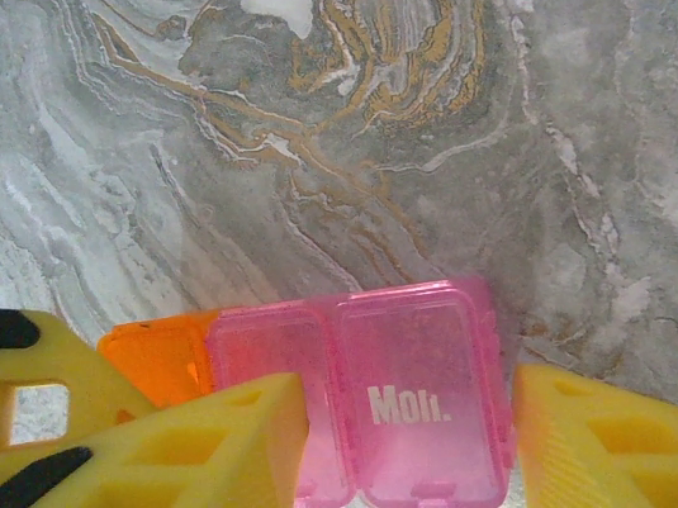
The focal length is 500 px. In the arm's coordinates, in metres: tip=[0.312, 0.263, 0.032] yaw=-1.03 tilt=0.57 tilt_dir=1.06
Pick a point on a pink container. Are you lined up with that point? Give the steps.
Pink container: pixel (407, 343)
Where the gripper would land: (407, 391)
Gap right in the image: about 0.003 m
Gap up in the image: about 0.010 m
Image right, in the arm's axes = (cos(yaw), sin(yaw)) = (cos(-1.03), sin(-1.03)) = (0.515, -0.857)
Image up, in the arm's axes = (-sin(yaw), cos(yaw)) = (0.857, 0.515)
Move = gap right * image right + gap up * image up = 0.003 * (0.515, -0.857) + 0.010 * (0.857, 0.515) = (0.010, 0.003) m
New position = tip + move = (0.312, 0.263) + (0.010, 0.003) = (0.322, 0.266) m
Distance to move = sqrt(0.010^2 + 0.003^2) = 0.010 m
Lined up (within 0.02 m)? 0.010 < 0.02, so yes
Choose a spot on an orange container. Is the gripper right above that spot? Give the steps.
Orange container: pixel (153, 359)
Where the gripper would land: (407, 391)
Gap right in the image: about -0.052 m
Gap up in the image: about 0.005 m
Image right, in the arm's axes = (cos(yaw), sin(yaw)) = (cos(-1.03), sin(-1.03)) = (0.515, -0.857)
Image up, in the arm's axes = (-sin(yaw), cos(yaw)) = (0.857, 0.515)
Move = gap right * image right + gap up * image up = -0.052 * (0.515, -0.857) + 0.005 * (0.857, 0.515) = (-0.022, 0.047) m
New position = tip + move = (0.312, 0.263) + (-0.022, 0.047) = (0.290, 0.310) m
Distance to move = sqrt((-0.022)^2 + 0.047^2) = 0.052 m
Lined up (within 0.02 m)? 0.052 >= 0.02, so no
